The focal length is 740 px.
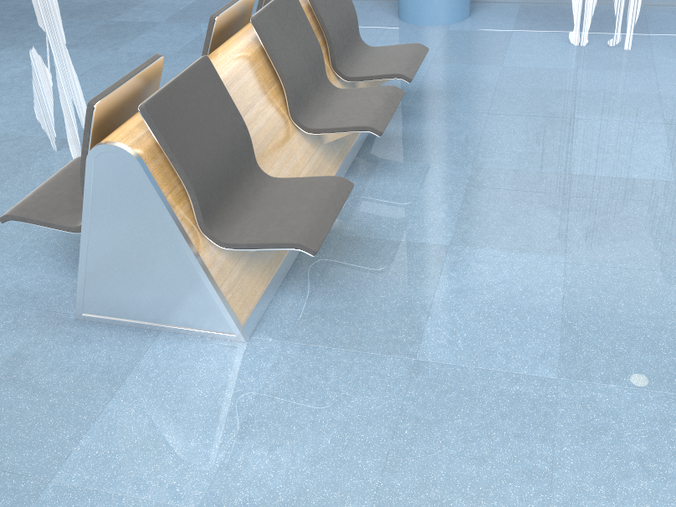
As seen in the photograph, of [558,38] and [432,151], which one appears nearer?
[432,151]

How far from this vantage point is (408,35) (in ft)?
18.4

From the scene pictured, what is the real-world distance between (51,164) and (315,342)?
222cm

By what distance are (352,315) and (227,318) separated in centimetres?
48

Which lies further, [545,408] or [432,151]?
[432,151]

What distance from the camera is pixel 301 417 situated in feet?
8.06

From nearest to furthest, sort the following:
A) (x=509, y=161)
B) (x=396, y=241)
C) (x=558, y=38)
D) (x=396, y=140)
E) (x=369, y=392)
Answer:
(x=369, y=392) → (x=396, y=241) → (x=509, y=161) → (x=396, y=140) → (x=558, y=38)

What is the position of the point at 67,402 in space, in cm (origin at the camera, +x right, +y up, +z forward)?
(-92, -51, 260)

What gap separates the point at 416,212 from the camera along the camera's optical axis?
11.4ft

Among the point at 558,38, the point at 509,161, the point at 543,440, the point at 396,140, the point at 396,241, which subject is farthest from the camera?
the point at 558,38

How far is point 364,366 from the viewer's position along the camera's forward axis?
8.62 ft

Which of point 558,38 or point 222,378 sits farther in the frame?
point 558,38

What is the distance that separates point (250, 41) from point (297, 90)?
30 centimetres

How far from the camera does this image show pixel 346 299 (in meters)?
2.95

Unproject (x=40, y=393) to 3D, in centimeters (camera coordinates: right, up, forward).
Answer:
(-103, -49, 265)

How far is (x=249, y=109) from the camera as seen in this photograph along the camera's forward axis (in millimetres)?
3121

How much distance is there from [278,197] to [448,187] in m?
1.08

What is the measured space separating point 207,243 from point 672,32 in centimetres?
420

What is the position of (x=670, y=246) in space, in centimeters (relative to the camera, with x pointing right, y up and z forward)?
(141, 3, 308)

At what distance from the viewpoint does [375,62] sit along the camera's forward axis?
406 centimetres

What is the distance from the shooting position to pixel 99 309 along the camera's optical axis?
2923mm

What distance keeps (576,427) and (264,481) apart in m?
0.98

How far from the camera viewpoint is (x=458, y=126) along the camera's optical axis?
13.8ft
